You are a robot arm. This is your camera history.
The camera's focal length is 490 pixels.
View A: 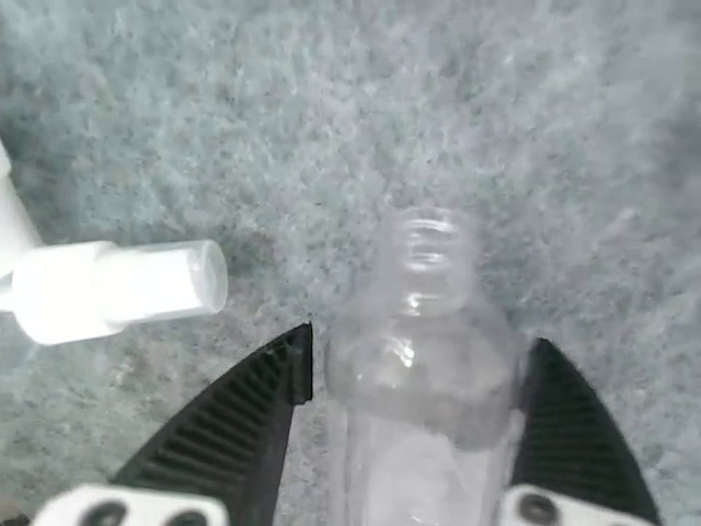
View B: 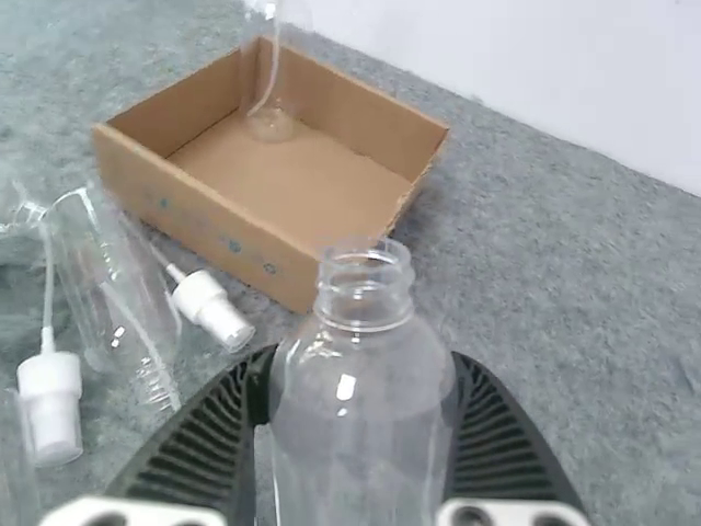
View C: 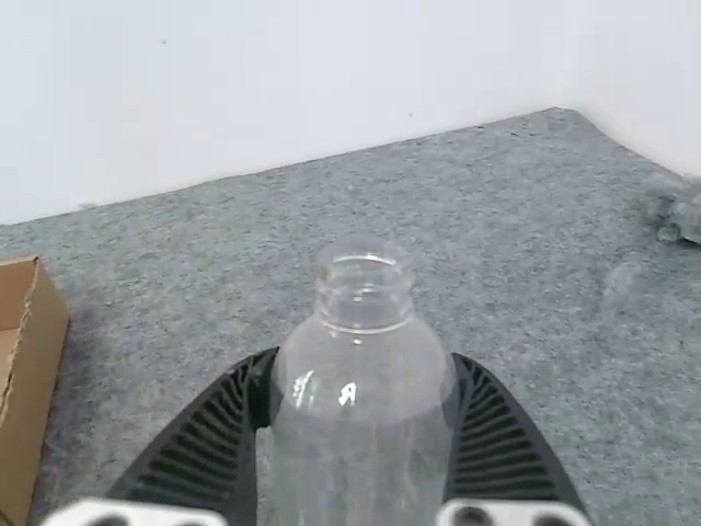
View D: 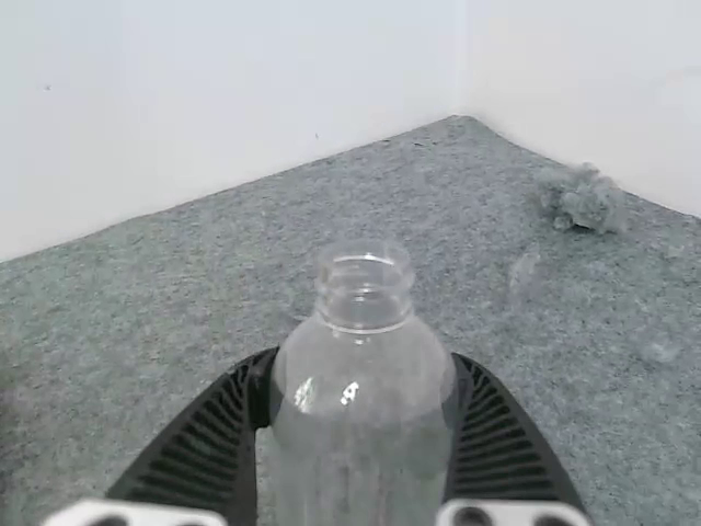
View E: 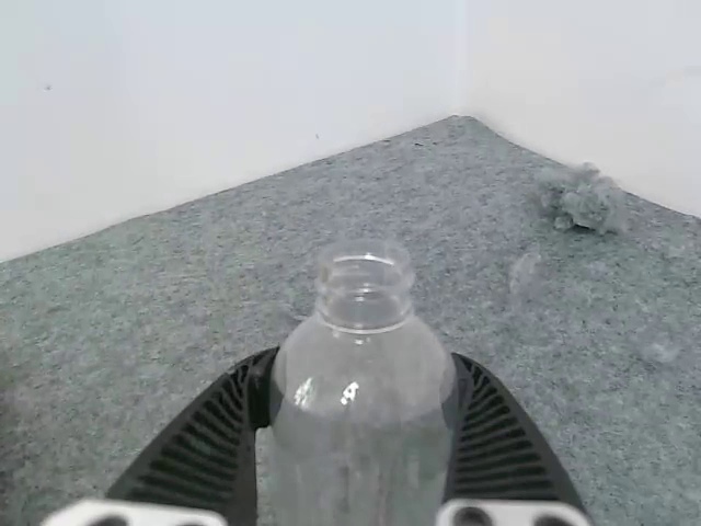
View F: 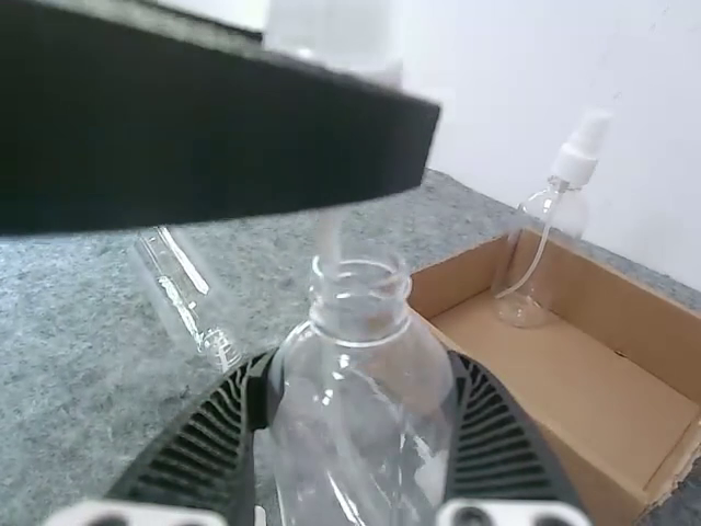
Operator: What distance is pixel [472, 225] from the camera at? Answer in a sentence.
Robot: The camera sees pixel [472, 225] at a depth of 47.4 centimetres.
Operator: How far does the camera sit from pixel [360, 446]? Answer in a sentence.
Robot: Pixel [360, 446] is at a depth of 11.1 centimetres.
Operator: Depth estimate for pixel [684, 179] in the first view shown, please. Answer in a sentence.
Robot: The distance between the lens and pixel [684, 179] in the first view shown is 11.8 centimetres.
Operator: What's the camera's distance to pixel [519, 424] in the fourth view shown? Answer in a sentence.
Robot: From where the picture was taken, pixel [519, 424] in the fourth view shown is about 9.4 centimetres away.
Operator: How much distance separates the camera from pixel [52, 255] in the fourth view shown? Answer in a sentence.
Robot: Judging by eye, pixel [52, 255] in the fourth view shown is 44.4 centimetres from the camera.
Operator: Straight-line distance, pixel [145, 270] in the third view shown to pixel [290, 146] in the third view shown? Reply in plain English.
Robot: Straight-line distance, pixel [145, 270] in the third view shown to pixel [290, 146] in the third view shown: 19.9 centimetres.
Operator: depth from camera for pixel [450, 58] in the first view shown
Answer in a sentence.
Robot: Seen from the camera, pixel [450, 58] in the first view shown lies at a depth of 10.9 centimetres.
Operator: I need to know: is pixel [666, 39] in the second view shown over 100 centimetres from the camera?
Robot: No
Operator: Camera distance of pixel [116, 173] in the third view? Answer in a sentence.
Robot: The camera is separated from pixel [116, 173] in the third view by 45.5 centimetres.
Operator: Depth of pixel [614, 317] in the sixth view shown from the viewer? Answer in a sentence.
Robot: Looking through the camera, pixel [614, 317] in the sixth view shown is about 33.2 centimetres away.
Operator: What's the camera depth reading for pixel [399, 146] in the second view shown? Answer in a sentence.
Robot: Looking through the camera, pixel [399, 146] in the second view shown is about 35.6 centimetres away.
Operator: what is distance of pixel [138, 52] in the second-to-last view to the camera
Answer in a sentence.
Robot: The estimated depth of pixel [138, 52] in the second-to-last view from the camera is 41.8 centimetres.
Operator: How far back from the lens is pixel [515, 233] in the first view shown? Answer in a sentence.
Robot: The camera depth at pixel [515, 233] in the first view shown is 12.3 centimetres.
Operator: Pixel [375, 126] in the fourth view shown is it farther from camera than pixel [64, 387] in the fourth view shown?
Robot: Yes
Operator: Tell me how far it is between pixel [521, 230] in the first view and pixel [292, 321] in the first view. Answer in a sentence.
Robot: Pixel [521, 230] in the first view and pixel [292, 321] in the first view sit about 6.4 centimetres from each other.
